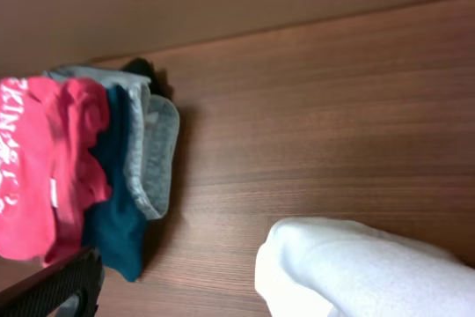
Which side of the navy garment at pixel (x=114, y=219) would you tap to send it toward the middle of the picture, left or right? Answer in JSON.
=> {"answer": "left"}
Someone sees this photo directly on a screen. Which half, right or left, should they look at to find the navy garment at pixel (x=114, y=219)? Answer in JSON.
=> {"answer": "left"}
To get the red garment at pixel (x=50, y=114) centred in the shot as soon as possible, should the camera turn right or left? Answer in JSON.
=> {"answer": "left"}
